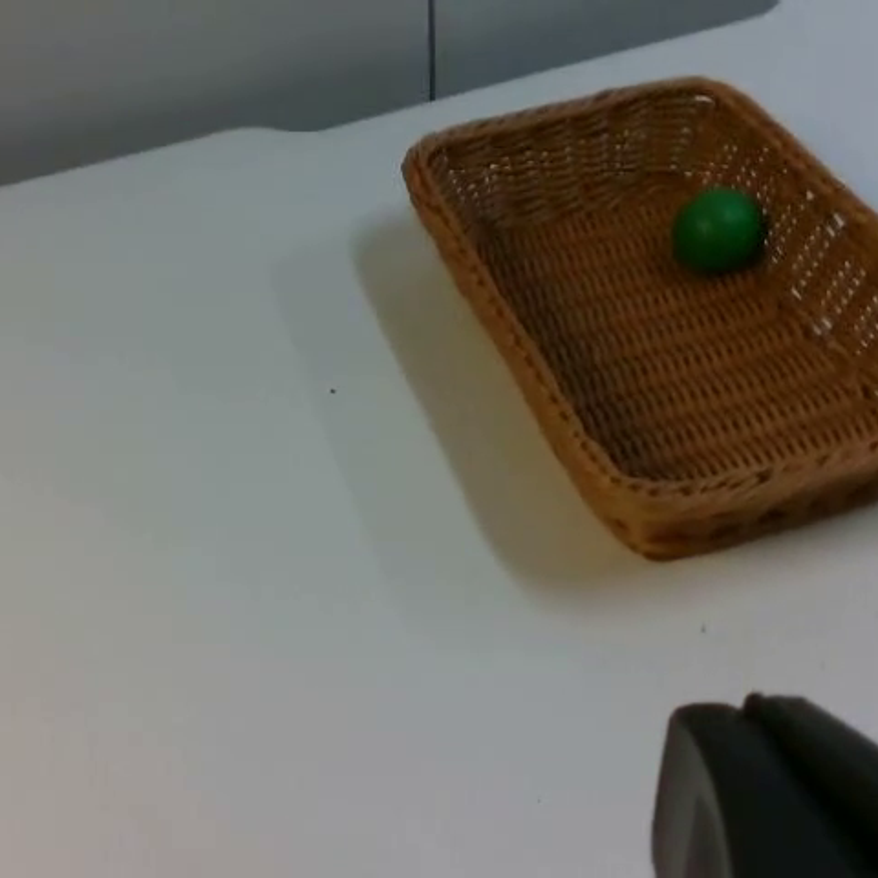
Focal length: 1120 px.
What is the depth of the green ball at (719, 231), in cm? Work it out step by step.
True size ≈ 4.3 cm
Edges: (719, 189), (719, 271)
Size in pixels = 271 - 189 = 82 px
Distance from the camera = focal length × true size / size in pixels = 1120 × 4.3 / 82 = 58.7 cm
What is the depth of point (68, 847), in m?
0.431
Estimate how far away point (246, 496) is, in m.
0.544
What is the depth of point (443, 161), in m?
0.622
